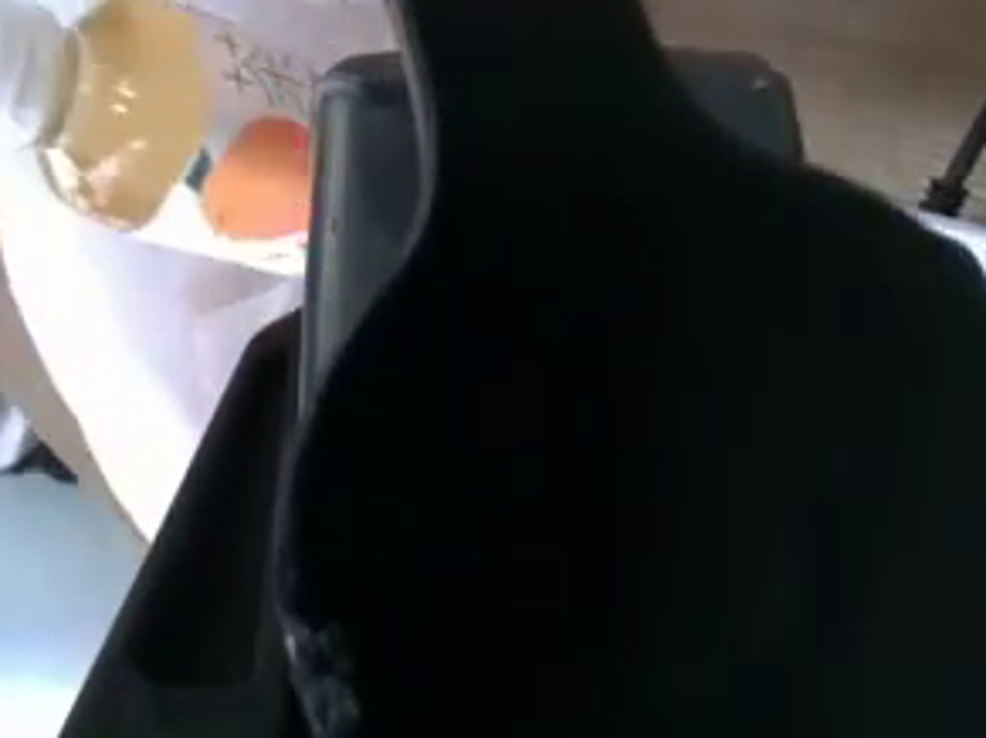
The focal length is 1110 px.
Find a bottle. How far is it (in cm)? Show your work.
Pixel: (174, 140)
Endpoints: (145, 239), (201, 16)
Apparent size = √((201 - 145)² + (239 - 16)²) = 230 px
Real size ≈ 6.6 cm
Distance from the camera = focal length × real size / apparent size = 1110 × 6.6 / 230 = 31.9 cm
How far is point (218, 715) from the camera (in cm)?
8.1
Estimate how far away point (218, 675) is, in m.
0.085
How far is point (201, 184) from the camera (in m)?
0.318
